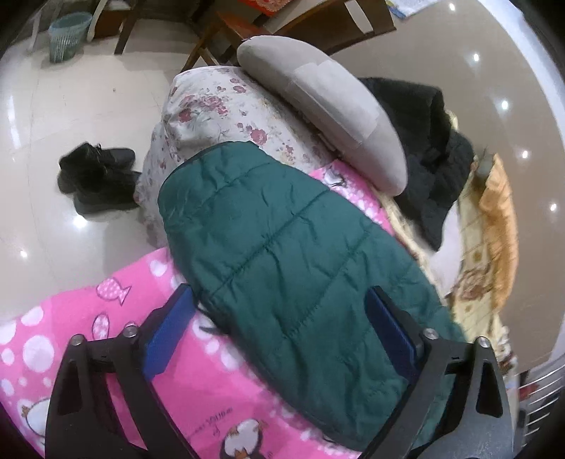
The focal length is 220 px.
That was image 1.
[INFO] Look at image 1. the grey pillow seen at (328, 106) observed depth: 11.2 inches.
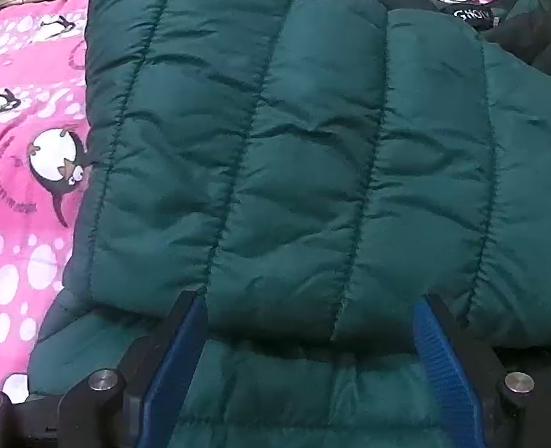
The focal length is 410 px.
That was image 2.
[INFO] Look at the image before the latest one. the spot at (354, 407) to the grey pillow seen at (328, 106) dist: 14.3 inches.
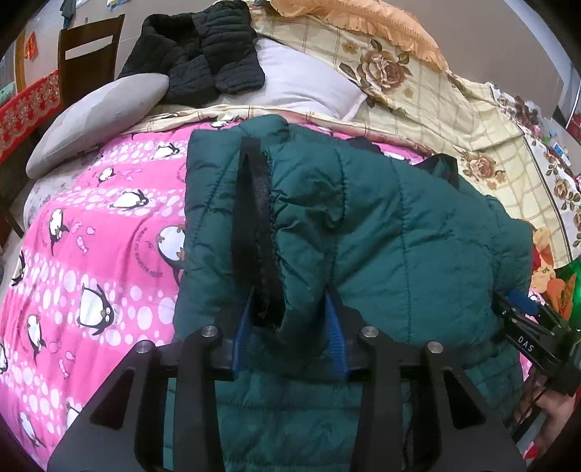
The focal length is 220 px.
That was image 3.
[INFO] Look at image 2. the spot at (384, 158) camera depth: 5.5 inches.
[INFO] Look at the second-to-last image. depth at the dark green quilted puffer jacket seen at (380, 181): 5.5 inches.
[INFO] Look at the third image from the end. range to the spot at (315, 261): 5.2 inches.
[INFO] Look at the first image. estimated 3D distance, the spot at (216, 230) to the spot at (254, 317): 2.1 inches.
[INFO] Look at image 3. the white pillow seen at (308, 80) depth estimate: 19.1 inches.
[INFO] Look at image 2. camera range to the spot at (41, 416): 2.8 inches.
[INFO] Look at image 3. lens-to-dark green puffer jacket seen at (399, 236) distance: 5.5 inches.
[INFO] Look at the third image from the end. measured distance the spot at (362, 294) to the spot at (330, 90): 12.1 inches.
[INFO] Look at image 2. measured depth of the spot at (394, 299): 5.4 inches.
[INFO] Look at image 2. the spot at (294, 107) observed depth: 5.6 inches.
